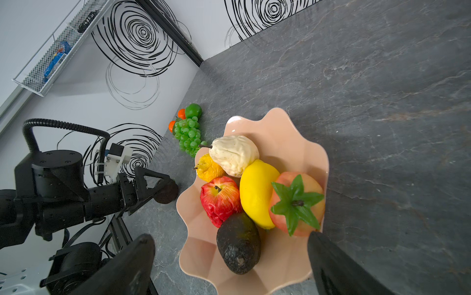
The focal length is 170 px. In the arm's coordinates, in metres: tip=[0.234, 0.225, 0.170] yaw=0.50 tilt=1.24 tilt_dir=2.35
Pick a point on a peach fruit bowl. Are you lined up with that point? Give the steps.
Peach fruit bowl: pixel (282, 268)
Where the gripper would land, going straight down: (297, 258)
Error right in the image ~ -0.024 m
Error up in the image ~ -0.005 m
Image right, in the arm's axes = (cos(yaw), sin(yaw)) = (cos(0.50), sin(0.50)) = (0.878, 0.479)
Image up, in the arm's axes = (-sin(yaw), cos(yaw)) = (-0.479, 0.878)
Move = error right * image right + error up * image up = -0.024 * (0.878, 0.479) + (-0.005) * (-0.479, 0.878) = (-0.019, -0.016) m
New position = tip + move = (0.234, 0.225) + (-0.019, -0.016) = (0.215, 0.209) m
Distance to move = sqrt((-0.019)**2 + (-0.016)**2) = 0.025 m
Lined up (within 0.02 m)? 0.025 >= 0.02, so no
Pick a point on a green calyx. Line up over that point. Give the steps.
Green calyx: pixel (295, 204)
Where the gripper would land, going straight down: (297, 258)
Error right in the image ~ 0.022 m
Error up in the image ~ 0.034 m
Image right, in the arm's axes = (cos(yaw), sin(yaw)) = (cos(0.50), sin(0.50)) = (0.878, 0.479)
Image up, in the arm's axes = (-sin(yaw), cos(yaw)) = (-0.479, 0.878)
Move = error right * image right + error up * image up = 0.022 * (0.878, 0.479) + 0.034 * (-0.479, 0.878) = (0.003, 0.040) m
New position = tip + move = (0.234, 0.225) + (0.003, 0.040) = (0.237, 0.265) m
Distance to move = sqrt(0.003**2 + 0.040**2) = 0.040 m
Lined up already (within 0.02 m)? 0.040 >= 0.02, so no
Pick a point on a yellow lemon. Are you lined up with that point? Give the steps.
Yellow lemon: pixel (260, 173)
Where the gripper would land, going straight down: (297, 258)
Error right in the image ~ -0.022 m
Error up in the image ~ 0.091 m
Image right, in the arm's axes = (cos(yaw), sin(yaw)) = (cos(0.50), sin(0.50)) = (0.878, 0.479)
Image up, in the arm's axes = (-sin(yaw), cos(yaw)) = (-0.479, 0.878)
Move = error right * image right + error up * image up = -0.022 * (0.878, 0.479) + 0.091 * (-0.479, 0.878) = (-0.063, 0.069) m
New position = tip + move = (0.234, 0.225) + (-0.063, 0.069) = (0.171, 0.294) m
Distance to move = sqrt((-0.063)**2 + 0.069**2) = 0.093 m
Lined up (within 0.02 m)? 0.093 >= 0.02, so no
